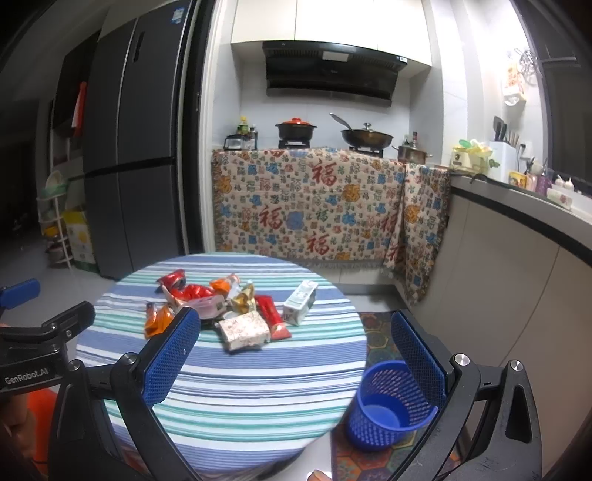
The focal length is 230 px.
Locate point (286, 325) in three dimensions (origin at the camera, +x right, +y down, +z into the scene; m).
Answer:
(-0.013, 0.172, 0.472)

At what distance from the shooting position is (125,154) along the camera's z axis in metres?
1.010

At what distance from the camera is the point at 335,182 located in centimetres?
107.4

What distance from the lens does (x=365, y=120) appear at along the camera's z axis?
4.873 ft

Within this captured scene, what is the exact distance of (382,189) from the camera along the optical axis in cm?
107.5

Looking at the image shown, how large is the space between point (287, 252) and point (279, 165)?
0.456 m

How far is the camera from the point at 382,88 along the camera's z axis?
124.4 cm

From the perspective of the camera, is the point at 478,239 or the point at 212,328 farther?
the point at 478,239

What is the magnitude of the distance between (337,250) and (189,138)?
966 millimetres

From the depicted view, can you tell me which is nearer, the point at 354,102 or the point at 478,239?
the point at 478,239

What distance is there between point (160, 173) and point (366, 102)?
4.932 ft

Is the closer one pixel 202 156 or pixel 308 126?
pixel 202 156

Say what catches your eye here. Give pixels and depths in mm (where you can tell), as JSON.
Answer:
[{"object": "counter", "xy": [518, 229]}, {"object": "blue mesh bin", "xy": [392, 403]}, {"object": "patterned mat", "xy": [374, 340], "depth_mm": 1019}, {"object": "paper pack", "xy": [244, 330], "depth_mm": 398}, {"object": "carton", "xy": [300, 302], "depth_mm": 482}]

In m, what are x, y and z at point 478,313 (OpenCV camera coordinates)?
(0.624, 0.228, 0.555)

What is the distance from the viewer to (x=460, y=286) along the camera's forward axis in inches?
26.61

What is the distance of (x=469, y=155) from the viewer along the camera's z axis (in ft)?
2.870

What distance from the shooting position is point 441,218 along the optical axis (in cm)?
79.8

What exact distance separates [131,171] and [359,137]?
4.472ft
